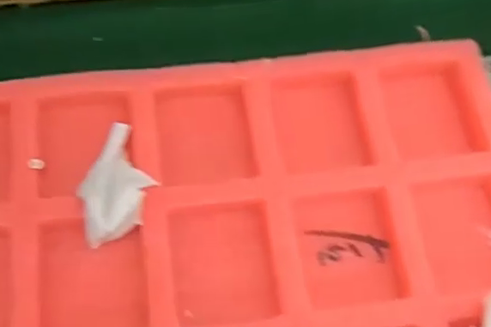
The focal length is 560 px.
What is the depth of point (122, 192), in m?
0.30
